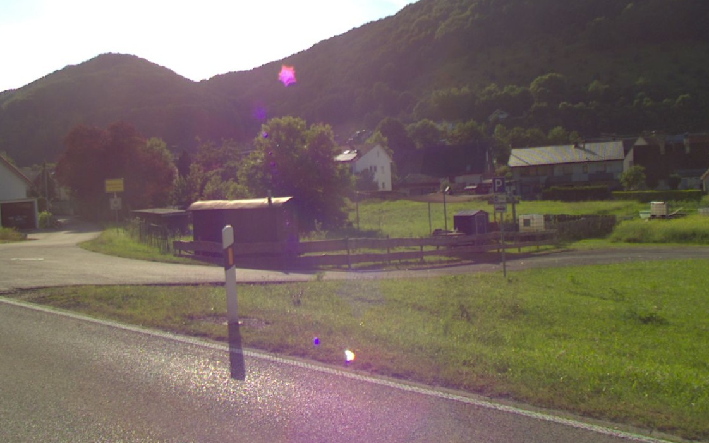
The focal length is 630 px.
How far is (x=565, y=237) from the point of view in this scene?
127ft

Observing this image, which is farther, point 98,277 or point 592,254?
point 592,254

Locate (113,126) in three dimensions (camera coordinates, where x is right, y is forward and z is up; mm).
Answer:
(-23588, 59023, 9026)

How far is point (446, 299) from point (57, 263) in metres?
10.3

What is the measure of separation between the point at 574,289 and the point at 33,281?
11244mm

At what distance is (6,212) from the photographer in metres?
49.7

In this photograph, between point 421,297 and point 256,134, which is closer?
point 421,297

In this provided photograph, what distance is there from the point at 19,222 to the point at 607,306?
151 ft

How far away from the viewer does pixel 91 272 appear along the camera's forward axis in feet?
44.3

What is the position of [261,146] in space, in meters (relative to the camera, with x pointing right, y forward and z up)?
(-7.48, 49.36, 5.77)

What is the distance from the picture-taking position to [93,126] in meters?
61.7

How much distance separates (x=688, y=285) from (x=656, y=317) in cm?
659

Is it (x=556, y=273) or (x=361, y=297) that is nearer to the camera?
(x=361, y=297)

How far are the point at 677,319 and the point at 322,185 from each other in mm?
39132

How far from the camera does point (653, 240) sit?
1401 inches

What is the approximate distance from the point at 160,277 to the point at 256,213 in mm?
7271

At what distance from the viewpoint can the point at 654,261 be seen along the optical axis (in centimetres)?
2405

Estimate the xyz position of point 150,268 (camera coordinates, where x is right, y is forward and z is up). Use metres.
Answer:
(-5.11, 15.36, -1.17)

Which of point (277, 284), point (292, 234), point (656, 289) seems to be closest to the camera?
point (277, 284)

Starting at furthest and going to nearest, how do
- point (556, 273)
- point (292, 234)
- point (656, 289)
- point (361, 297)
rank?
point (292, 234)
point (556, 273)
point (656, 289)
point (361, 297)

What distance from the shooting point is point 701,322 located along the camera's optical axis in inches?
397

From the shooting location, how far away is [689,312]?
10802mm

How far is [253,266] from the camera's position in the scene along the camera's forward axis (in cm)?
1833
